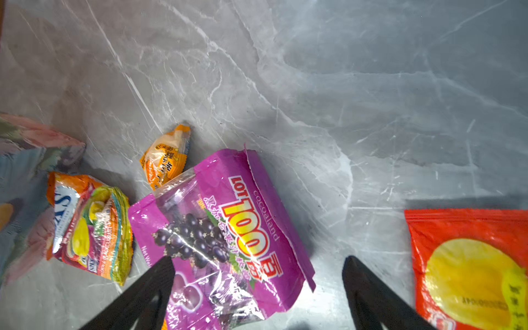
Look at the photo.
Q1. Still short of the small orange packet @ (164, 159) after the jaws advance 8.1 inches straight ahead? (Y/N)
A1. N

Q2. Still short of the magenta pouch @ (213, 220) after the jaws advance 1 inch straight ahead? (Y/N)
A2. Y

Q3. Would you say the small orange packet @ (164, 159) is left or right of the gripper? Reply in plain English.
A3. The small orange packet @ (164, 159) lies to the gripper's left.

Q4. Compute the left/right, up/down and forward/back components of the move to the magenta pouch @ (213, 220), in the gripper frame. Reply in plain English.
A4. The TCP reaches the magenta pouch @ (213, 220) after a tool-frame translation of 4.0 centimetres to the left, 2.6 centimetres down and 5.8 centimetres forward.

